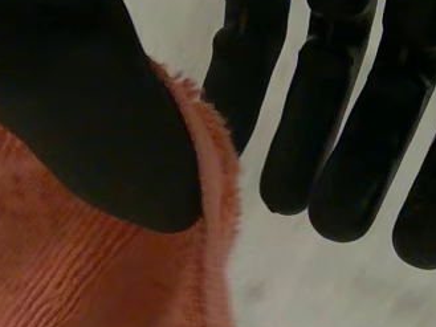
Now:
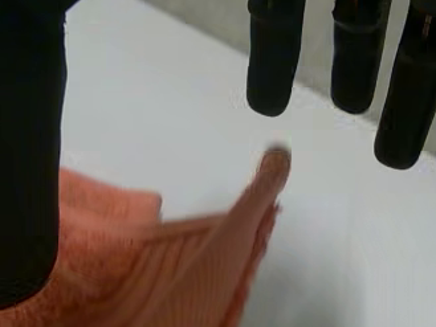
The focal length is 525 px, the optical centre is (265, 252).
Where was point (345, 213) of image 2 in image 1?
out of view
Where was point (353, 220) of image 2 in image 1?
out of view
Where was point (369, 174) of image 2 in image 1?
out of view
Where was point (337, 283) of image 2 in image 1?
out of view
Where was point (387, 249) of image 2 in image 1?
out of view
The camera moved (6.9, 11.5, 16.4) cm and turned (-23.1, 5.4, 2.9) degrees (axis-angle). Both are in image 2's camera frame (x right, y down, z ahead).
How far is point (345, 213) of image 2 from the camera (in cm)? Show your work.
Same point in image 1: out of view, so can't triangulate
Depth ≈ 34.3 cm
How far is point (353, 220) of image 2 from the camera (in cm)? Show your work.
Same point in image 1: out of view, so can't triangulate
Depth ≈ 33.8 cm
